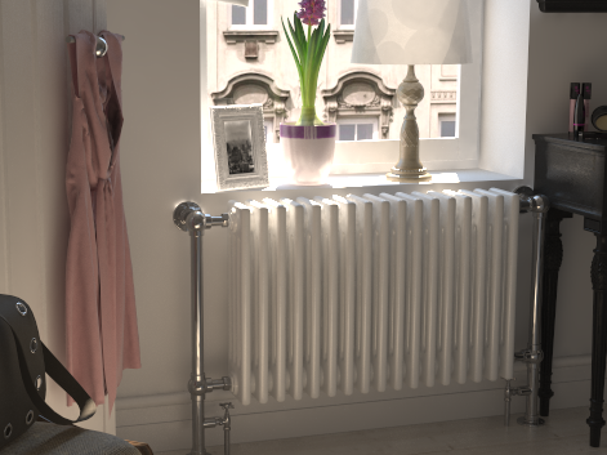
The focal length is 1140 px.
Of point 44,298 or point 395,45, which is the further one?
point 395,45

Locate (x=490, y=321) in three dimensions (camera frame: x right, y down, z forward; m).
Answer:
(0.51, 0.26, 3.16)

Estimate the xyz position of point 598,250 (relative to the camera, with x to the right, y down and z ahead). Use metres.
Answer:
(0.77, 0.06, 3.04)

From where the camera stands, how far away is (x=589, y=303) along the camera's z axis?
3.44 metres

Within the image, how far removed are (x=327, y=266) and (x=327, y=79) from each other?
633mm

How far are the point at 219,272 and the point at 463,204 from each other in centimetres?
67

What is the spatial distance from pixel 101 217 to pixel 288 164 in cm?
78

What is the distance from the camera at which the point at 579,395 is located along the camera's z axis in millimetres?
3459

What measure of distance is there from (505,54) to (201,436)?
1.40 metres

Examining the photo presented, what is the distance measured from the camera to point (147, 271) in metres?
2.96

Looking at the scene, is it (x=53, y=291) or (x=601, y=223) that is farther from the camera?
(x=601, y=223)

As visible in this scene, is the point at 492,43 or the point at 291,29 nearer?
the point at 291,29

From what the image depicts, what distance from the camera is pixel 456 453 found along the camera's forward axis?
308 cm

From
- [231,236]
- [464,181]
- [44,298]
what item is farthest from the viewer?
[464,181]

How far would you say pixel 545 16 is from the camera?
127 inches

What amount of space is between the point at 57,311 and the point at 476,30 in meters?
1.63

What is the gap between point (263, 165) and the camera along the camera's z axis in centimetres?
310

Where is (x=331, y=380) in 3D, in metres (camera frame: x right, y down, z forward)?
(0.07, 0.40, 3.01)

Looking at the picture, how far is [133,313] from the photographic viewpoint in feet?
8.83

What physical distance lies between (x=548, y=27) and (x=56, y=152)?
4.99 ft

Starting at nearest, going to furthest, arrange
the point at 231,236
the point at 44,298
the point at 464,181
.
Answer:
the point at 44,298
the point at 231,236
the point at 464,181

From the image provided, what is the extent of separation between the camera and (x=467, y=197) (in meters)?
3.06

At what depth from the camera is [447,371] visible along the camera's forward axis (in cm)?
312
